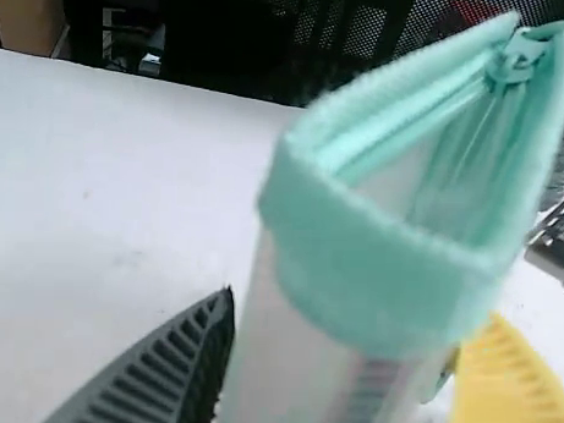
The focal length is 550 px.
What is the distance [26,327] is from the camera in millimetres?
269

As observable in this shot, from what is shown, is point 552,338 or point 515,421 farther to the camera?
point 552,338

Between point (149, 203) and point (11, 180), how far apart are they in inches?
3.30

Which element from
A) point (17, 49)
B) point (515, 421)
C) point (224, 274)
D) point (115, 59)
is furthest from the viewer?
point (115, 59)

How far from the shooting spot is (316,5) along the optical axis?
553 mm

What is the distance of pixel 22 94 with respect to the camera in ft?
1.30

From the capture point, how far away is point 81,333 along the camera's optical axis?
0.27 metres

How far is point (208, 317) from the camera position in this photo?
12.3 cm

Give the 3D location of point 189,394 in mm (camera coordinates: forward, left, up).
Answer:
(99, 17, -32)

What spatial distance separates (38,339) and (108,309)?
0.117 feet

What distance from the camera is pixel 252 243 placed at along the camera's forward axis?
1.143ft

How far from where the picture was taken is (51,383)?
25.2cm

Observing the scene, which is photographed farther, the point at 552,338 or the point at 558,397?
the point at 552,338

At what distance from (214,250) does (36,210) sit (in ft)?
0.35

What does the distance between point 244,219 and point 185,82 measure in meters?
0.34

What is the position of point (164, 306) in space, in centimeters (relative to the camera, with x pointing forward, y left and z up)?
(29.8, 6.3, -5.1)

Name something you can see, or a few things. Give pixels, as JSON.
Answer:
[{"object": "zip slider", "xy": [516, 56]}]

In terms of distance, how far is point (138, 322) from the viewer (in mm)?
287
